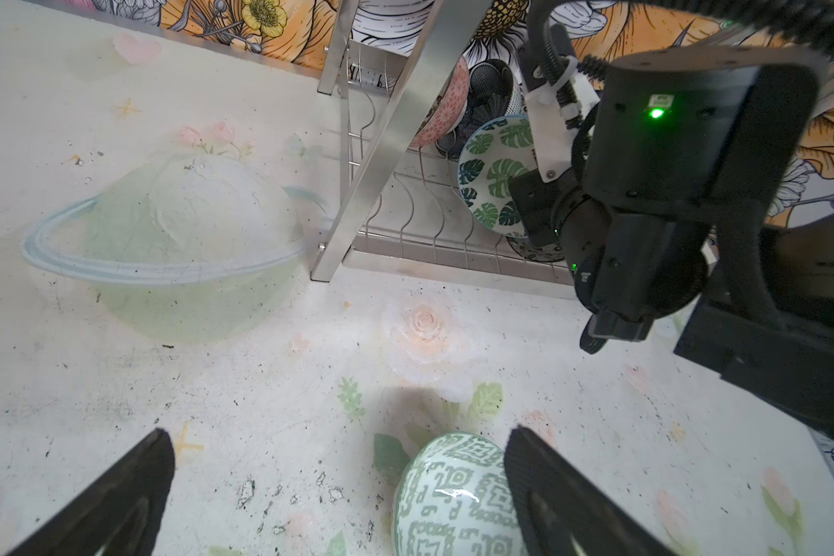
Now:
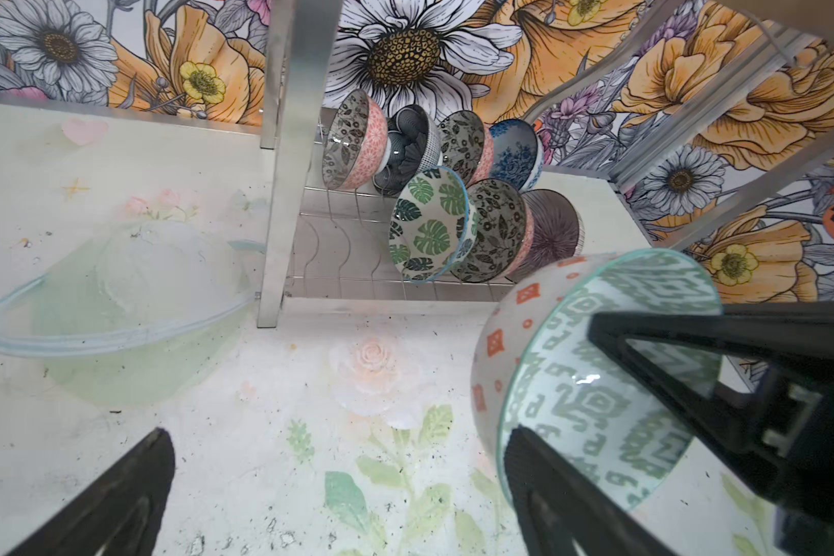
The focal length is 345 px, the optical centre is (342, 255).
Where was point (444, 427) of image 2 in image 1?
[493, 405]
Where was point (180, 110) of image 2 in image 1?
[234, 40]
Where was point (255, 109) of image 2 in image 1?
[314, 49]
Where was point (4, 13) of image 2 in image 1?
out of view
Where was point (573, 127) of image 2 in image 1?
hidden
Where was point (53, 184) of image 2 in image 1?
[104, 102]
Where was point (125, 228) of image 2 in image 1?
[178, 158]
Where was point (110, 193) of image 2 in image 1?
[162, 119]
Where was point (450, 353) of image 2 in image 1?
[503, 332]
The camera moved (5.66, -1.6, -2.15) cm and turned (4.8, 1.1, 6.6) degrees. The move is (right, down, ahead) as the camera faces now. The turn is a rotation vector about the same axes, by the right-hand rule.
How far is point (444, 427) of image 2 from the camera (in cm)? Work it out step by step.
Same point in image 1: (493, 405)
Lens distortion: small, but non-square pixels can throw off triangulation
Depth ≈ 35.9 cm
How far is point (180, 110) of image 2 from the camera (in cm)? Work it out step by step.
Same point in image 1: (234, 40)
Lens distortion: small, but non-square pixels can throw off triangulation
Depth ≈ 52.3 cm
